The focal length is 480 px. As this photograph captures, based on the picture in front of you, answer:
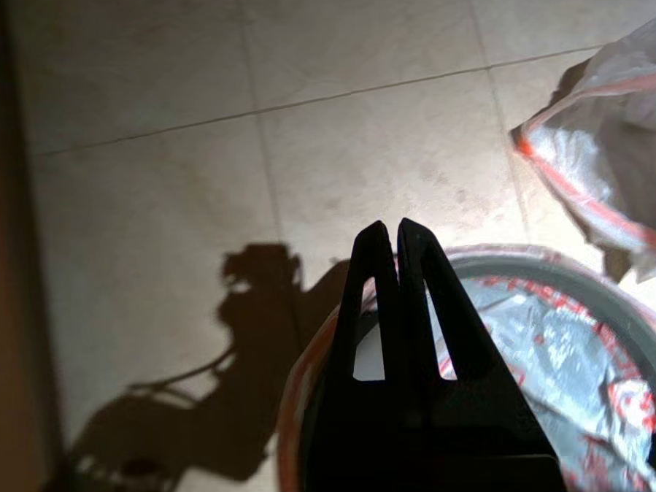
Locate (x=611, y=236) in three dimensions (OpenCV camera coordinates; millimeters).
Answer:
(338, -12, 550)

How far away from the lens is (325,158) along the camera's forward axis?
0.602 m

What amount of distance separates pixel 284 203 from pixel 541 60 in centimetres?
36.5

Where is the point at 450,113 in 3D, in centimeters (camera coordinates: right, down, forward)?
(15.2, -16.4, 58.8)

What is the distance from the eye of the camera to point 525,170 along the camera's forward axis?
0.575 m

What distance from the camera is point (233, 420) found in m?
0.579

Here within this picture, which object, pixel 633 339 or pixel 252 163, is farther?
pixel 252 163

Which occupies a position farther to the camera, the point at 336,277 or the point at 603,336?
the point at 336,277

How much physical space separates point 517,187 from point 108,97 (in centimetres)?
54.6

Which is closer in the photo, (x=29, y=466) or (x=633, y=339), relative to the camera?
(x=633, y=339)

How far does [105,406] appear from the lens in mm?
598

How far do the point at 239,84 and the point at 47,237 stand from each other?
1.049 feet

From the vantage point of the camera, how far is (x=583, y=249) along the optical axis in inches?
22.94

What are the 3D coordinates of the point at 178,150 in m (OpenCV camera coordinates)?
(-0.193, -0.123, 0.628)

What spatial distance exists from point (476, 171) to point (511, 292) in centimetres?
27.0

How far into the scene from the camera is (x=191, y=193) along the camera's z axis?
619 millimetres

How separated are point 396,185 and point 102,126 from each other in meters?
0.397

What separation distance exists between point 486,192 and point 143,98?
46.2 cm

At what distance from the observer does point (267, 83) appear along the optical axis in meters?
0.623

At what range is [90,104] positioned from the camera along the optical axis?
654 mm

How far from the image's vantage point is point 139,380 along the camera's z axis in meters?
0.597
